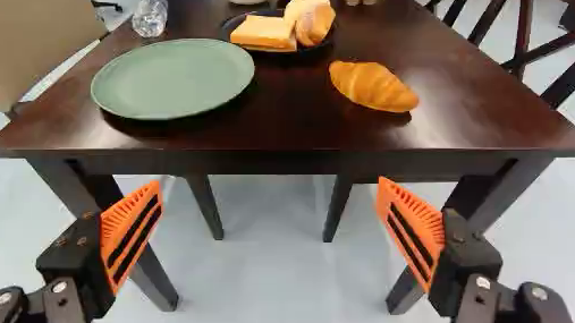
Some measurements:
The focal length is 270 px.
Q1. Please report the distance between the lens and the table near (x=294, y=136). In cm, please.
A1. 34.5 centimeters

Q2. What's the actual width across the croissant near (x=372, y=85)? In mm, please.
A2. 65 millimeters

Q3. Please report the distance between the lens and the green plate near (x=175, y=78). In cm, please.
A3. 44.4 centimeters

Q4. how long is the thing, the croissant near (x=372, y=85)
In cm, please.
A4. 12.8 centimeters

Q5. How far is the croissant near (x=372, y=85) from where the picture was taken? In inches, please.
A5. 14.8 inches

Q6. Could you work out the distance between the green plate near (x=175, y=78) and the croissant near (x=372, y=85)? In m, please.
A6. 0.305 meters

